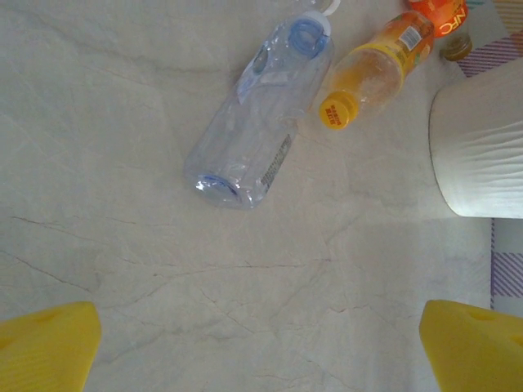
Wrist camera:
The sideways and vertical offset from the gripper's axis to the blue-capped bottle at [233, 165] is 1.4 cm to the left and 0.6 cm up.
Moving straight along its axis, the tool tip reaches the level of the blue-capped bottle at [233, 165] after 11.1 cm.
